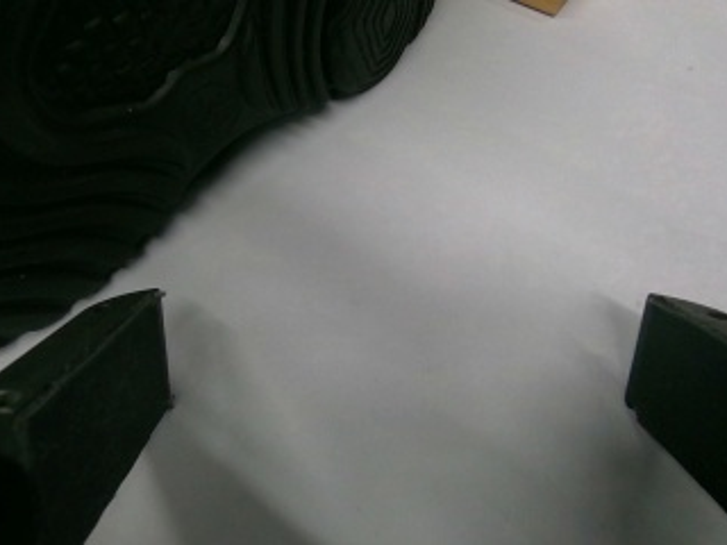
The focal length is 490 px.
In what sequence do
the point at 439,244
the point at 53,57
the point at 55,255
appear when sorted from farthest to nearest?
the point at 439,244
the point at 55,255
the point at 53,57

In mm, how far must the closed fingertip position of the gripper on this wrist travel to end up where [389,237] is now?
19

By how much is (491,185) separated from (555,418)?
0.06 meters

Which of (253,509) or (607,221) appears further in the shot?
(607,221)

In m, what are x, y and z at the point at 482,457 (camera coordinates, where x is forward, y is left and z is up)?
(0.099, -0.024, -0.037)

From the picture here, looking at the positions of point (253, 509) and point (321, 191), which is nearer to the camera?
point (253, 509)

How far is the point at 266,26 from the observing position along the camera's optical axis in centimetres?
10.9

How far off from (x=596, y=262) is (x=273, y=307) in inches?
3.03

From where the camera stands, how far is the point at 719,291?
0.380ft

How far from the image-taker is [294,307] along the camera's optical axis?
0.371 ft

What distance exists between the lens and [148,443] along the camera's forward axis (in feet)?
0.28

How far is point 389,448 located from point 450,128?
0.09 meters

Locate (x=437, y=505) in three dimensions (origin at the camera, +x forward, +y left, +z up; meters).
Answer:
(0.095, -0.014, -0.045)

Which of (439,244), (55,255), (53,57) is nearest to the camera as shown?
(53,57)

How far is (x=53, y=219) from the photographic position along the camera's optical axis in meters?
0.09

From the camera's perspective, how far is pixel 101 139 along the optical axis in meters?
0.09

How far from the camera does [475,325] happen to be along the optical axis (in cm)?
11.1

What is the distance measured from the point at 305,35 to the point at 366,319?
7.0cm

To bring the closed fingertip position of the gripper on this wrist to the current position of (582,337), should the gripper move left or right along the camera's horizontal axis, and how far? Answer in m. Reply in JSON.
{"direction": "right", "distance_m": 0.044}

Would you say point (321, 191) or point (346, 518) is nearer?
point (346, 518)

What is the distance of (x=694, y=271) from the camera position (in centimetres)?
11.8

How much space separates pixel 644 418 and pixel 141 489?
0.287 ft

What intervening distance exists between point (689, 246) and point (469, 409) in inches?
2.71

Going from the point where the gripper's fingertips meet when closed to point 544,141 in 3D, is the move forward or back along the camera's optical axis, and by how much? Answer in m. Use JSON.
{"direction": "forward", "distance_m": 0.022}

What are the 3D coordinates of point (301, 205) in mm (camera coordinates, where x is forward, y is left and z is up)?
(124, 16, 17)

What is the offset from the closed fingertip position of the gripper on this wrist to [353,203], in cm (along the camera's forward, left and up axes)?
(1.2, 0.8, 2.6)

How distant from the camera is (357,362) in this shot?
0.11m
